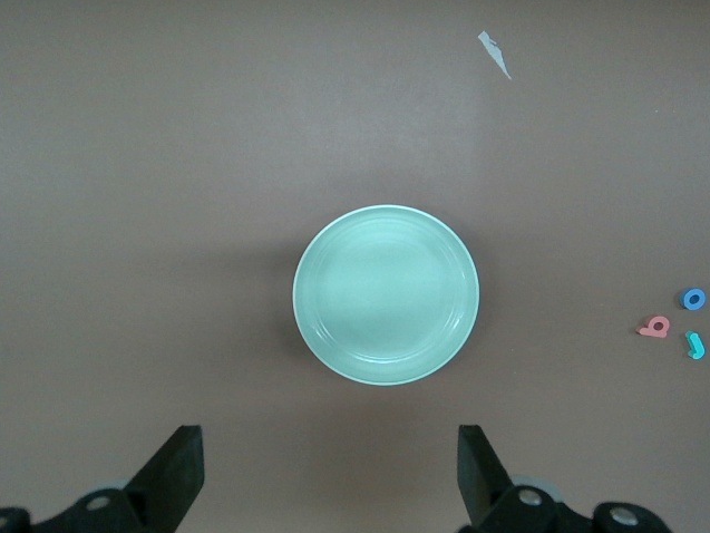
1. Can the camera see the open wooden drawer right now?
no
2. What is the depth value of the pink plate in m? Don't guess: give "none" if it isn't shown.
none
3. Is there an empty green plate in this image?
yes
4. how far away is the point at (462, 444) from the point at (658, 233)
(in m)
0.451
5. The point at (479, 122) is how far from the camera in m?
0.448
